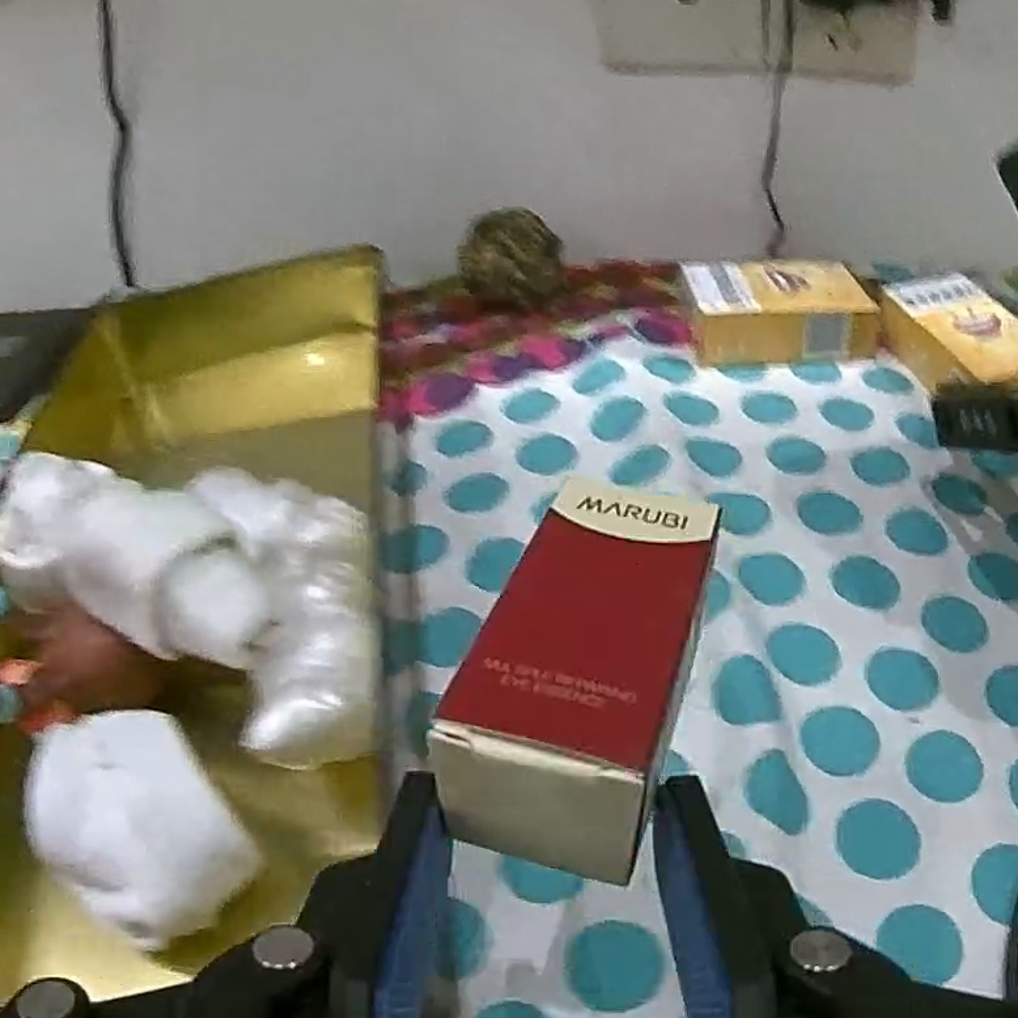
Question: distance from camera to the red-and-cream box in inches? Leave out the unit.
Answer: 3.8

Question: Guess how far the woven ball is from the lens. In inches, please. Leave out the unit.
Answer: 14.4

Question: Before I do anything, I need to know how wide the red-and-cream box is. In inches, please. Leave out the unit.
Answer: 1.1

